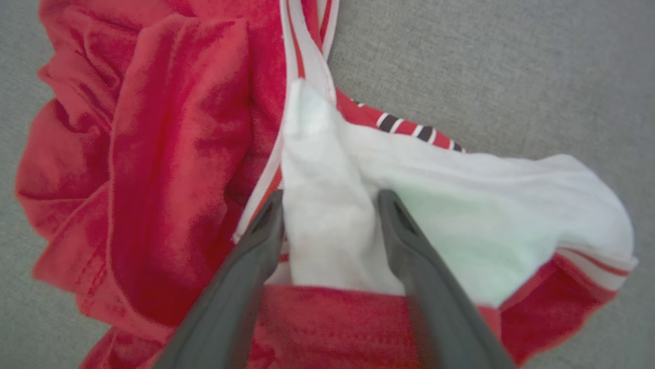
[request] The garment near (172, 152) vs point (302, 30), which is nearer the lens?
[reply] That's the garment near (172, 152).
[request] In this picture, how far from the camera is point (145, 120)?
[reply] It's about 8.5 cm away.
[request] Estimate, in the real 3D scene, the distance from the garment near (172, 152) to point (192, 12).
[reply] ~7.9 cm
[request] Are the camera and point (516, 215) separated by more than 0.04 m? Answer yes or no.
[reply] Yes.
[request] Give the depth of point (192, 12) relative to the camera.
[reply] Roughly 12.3 cm.
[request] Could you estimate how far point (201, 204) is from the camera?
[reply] 8.7 cm.
